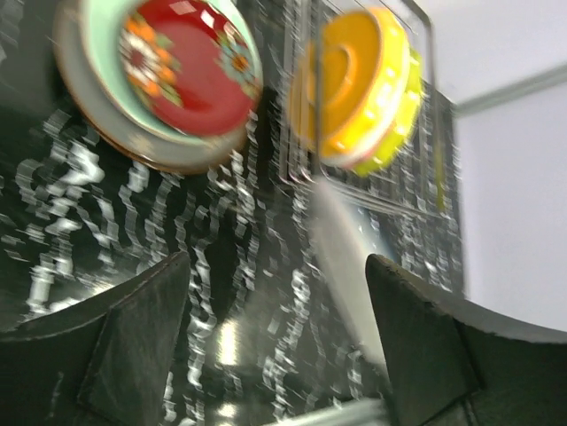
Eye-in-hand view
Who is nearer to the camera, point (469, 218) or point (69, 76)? Point (69, 76).
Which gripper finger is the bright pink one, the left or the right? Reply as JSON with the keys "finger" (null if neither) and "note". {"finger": null, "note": "Neither finger is pink; both are dark grey or black."}
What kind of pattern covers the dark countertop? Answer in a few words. White marble-like veins
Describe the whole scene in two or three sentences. A gripper's two dark fingers reach in from the bottom of the view over a dark, veined surface. At the upper left is a stack of dishes with a red floral one on top, and to its right a wire rack holds yellow and orange dishes. A pale wall or panel fills the right side.
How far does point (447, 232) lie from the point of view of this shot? The camera is 83.9 centimetres from point (447, 232).
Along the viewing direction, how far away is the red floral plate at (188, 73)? Close to 37.9 centimetres.
